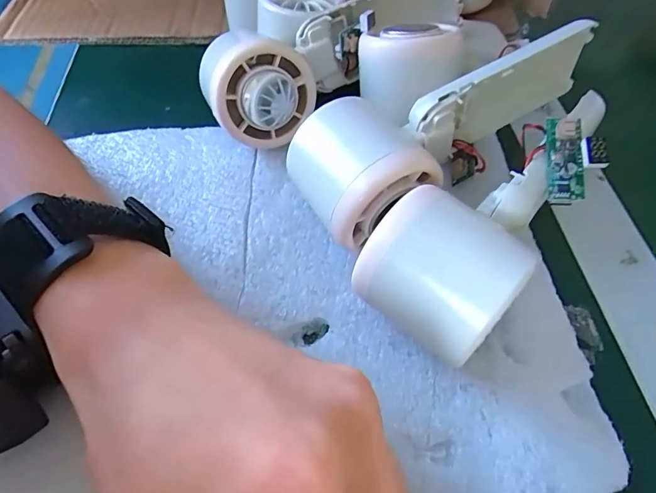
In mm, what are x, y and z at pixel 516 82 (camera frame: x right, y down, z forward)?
(94, -82, 228)

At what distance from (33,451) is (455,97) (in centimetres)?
22.5

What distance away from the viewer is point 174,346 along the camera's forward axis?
131 millimetres

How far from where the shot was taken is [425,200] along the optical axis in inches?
6.90

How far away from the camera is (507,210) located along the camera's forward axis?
0.626 feet

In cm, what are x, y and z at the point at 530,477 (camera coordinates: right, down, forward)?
(7.4, 8.4, 16.6)

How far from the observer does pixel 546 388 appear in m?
0.188

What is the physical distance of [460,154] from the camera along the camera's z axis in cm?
24.4

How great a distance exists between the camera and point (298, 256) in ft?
0.730

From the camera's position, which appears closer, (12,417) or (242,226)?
(12,417)

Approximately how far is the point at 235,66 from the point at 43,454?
18.7cm

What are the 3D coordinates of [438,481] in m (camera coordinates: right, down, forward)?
(0.041, 0.086, 0.168)

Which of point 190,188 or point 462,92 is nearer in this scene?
point 462,92

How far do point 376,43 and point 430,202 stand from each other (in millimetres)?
110

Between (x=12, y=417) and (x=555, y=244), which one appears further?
(x=555, y=244)

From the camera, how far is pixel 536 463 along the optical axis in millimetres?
169

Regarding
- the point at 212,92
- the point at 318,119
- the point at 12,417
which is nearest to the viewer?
the point at 12,417

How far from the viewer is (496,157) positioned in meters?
0.268

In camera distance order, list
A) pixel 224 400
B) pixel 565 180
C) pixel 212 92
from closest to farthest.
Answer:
pixel 224 400 → pixel 565 180 → pixel 212 92

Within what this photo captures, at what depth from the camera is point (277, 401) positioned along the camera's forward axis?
111 mm

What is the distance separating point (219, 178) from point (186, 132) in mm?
46

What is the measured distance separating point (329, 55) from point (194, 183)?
0.341 feet

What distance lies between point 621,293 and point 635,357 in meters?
0.033
